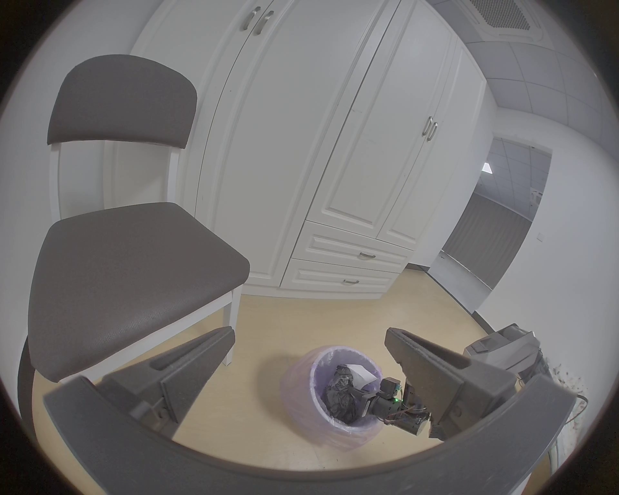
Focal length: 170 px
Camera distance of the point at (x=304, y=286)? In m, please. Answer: 0.846 meters.
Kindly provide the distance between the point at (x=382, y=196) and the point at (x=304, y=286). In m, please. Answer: 0.574 meters.
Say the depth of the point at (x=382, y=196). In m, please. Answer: 0.689 meters.
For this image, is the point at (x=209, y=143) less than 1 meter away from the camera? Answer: Yes.
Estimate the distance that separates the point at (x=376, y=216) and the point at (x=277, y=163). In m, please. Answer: 0.496 meters.
